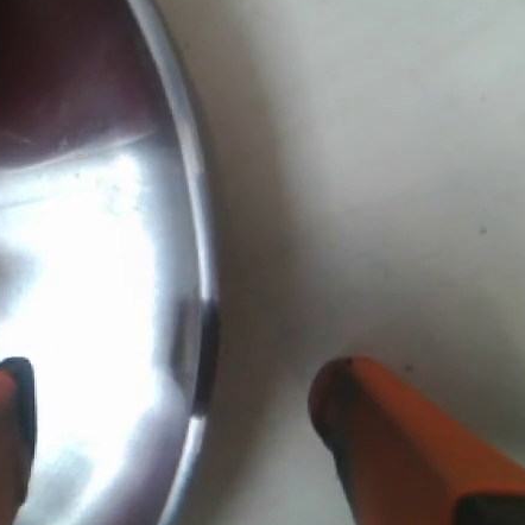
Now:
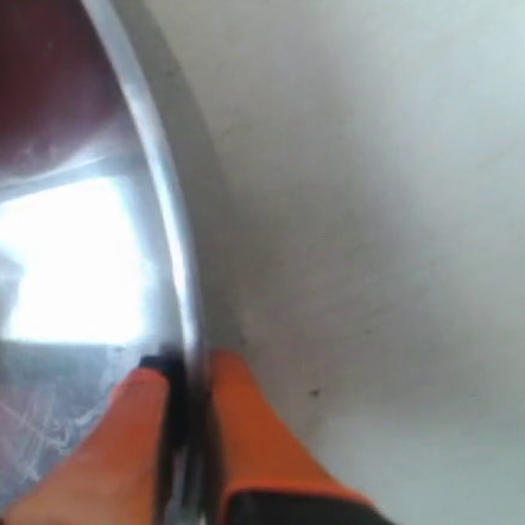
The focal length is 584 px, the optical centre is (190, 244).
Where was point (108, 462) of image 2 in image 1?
on the gripper
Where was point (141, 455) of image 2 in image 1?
on the gripper
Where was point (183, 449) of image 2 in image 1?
moved
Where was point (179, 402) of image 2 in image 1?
moved
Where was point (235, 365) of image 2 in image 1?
on the gripper
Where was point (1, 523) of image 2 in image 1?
on the gripper
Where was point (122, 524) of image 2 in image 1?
on the gripper
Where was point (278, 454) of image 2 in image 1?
on the gripper
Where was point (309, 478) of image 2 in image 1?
on the gripper
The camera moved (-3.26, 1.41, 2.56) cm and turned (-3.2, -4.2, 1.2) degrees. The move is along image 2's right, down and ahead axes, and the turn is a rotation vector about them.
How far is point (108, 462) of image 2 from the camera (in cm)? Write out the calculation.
Match in image 1: it moves with the camera, so can't triangulate
Depth by eye ≈ 7.8 cm
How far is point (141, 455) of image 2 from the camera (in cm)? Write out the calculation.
Match in image 1: it moves with the camera, so can't triangulate
Depth by eye ≈ 8.1 cm
